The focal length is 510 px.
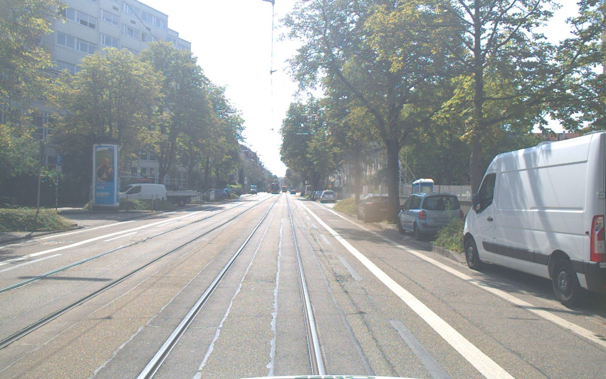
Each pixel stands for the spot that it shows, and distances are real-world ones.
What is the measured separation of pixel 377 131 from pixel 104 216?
1541 centimetres

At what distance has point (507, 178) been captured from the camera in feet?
32.1

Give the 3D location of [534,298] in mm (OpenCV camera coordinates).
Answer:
(3618, 1708, 8150)

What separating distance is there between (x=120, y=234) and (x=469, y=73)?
39.1 ft

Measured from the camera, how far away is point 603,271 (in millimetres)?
6852

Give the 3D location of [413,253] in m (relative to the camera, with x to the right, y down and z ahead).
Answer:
(2.78, 1.69, 13.42)

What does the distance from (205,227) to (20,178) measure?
18262 millimetres

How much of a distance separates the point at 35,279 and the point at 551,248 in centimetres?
838

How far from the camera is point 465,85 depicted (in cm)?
1499

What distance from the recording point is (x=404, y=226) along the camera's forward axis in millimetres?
19753

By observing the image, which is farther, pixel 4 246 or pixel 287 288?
pixel 4 246

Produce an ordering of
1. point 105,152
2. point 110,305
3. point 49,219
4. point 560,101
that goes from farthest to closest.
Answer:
1. point 105,152
2. point 49,219
3. point 560,101
4. point 110,305

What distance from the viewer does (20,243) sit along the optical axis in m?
14.4

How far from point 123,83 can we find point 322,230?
19.1 meters

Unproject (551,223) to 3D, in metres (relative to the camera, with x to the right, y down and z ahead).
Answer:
(3.87, 0.57, 8.09)

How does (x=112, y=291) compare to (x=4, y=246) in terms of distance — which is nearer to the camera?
(x=112, y=291)

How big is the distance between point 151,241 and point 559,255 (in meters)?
11.0

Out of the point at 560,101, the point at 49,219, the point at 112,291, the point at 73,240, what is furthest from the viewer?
the point at 49,219

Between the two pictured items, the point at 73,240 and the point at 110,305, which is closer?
the point at 110,305

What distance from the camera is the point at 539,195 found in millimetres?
8539

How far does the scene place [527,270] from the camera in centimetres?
900

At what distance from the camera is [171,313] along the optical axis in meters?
6.27

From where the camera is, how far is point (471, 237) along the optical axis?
11767 millimetres
